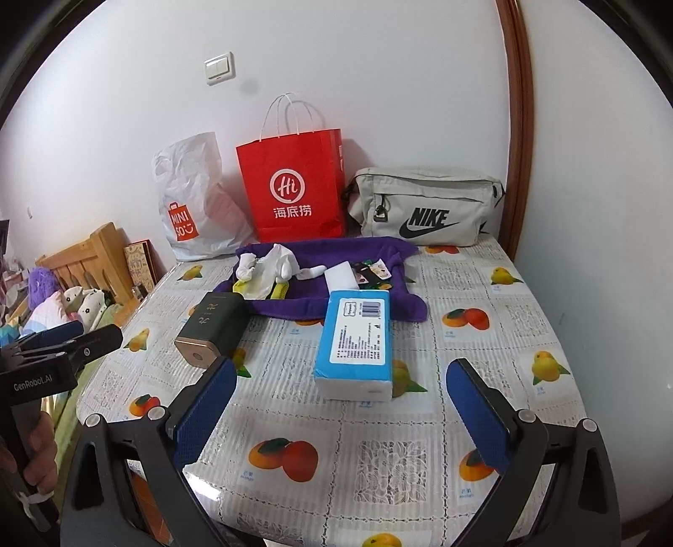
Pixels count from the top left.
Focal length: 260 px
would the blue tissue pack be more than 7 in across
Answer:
nope
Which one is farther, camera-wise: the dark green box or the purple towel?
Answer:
purple towel
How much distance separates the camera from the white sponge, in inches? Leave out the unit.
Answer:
18.0
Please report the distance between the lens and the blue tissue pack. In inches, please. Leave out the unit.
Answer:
12.3
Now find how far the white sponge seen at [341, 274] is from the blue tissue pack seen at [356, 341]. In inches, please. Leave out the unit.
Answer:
6.8
